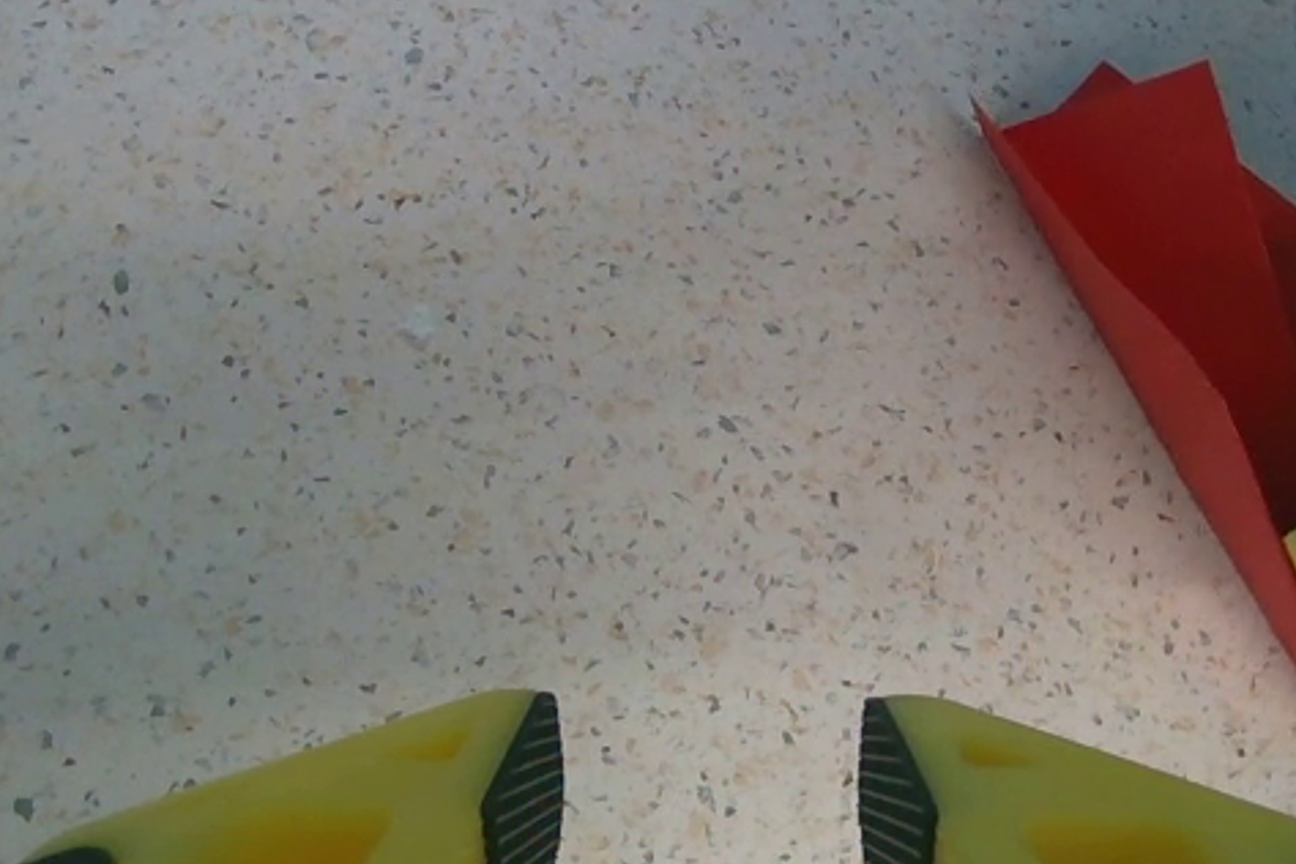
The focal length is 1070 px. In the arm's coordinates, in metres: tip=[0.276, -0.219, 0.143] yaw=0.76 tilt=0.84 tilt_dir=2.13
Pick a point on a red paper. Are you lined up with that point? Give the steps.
Red paper: pixel (1259, 340)
Going straight down, the gripper lands at: (572, 742)
Offset right in the image ~ 0.167 m
Offset up in the image ~ 0.095 m
Image right, in the arm's axes = (cos(yaw), sin(yaw)) = (cos(0.76), sin(0.76)) = (0.725, 0.689)
Image up, in the arm's axes = (-sin(yaw), cos(yaw)) = (-0.689, 0.725)
Move = offset right * image right + offset up * image up = 0.167 * (0.725, 0.689) + 0.095 * (-0.689, 0.725) = (0.056, 0.184) m
New position = tip + move = (0.276, -0.219) + (0.056, 0.184) = (0.332, -0.035) m
Length of the move = sqrt(0.056**2 + 0.184**2) = 0.192 m
Lined up (within 0.02 m)? 0.192 >= 0.02, so no
